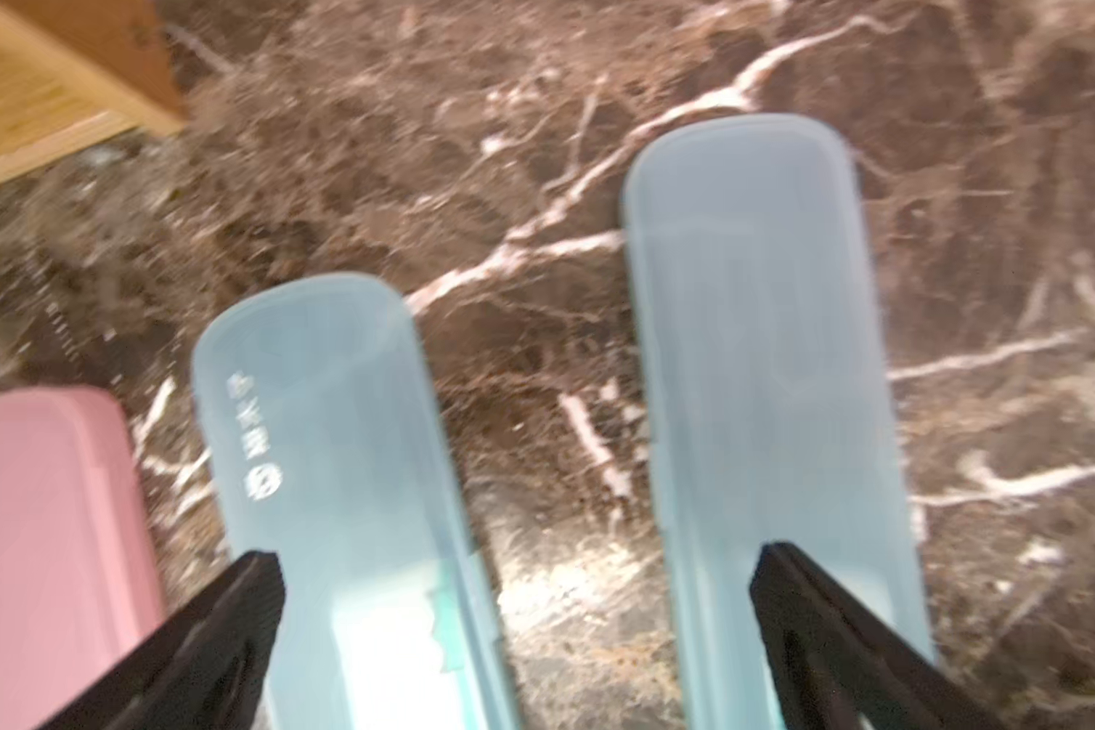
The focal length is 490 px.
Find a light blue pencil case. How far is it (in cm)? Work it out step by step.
Location: (338, 491)
Endpoints: (232, 548), (459, 495)
Size in the image = sqrt((459 - 232)^2 + (548 - 495)^2) = 233 px
Physical size ≈ 8.3 cm
Depth = focal length * physical size / size in the image = 490 * 8.3 / 233 = 17.5 cm
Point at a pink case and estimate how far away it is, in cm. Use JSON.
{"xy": [14, 518], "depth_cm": 15.9}
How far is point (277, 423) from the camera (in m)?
0.177
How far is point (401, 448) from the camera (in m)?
0.175
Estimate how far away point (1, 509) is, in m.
0.159
